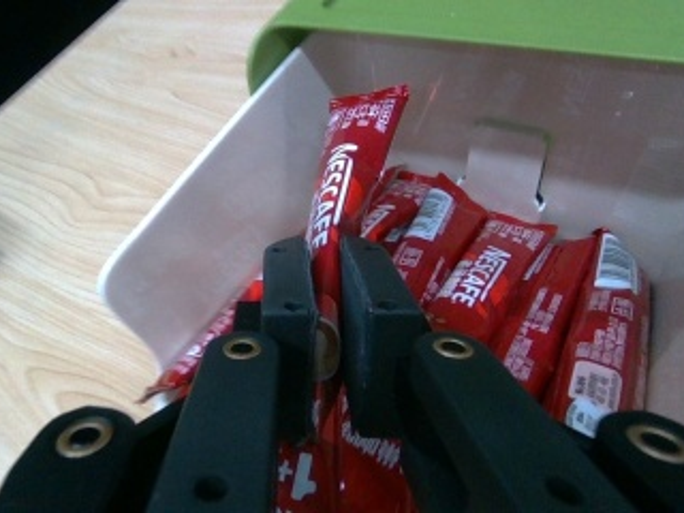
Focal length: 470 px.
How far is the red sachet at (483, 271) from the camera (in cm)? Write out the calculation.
Real size ≈ 2.0 cm
Edge pixels: (461, 256), (511, 289)
Size in pixels = √((511 - 461)² + (289 - 256)²) = 60 px
Distance from the camera = focal length × real size / size in pixels = 470 × 2.0 / 60 = 15.7 cm
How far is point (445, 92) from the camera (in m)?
0.164
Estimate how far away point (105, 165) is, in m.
0.350
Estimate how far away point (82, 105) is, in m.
0.408
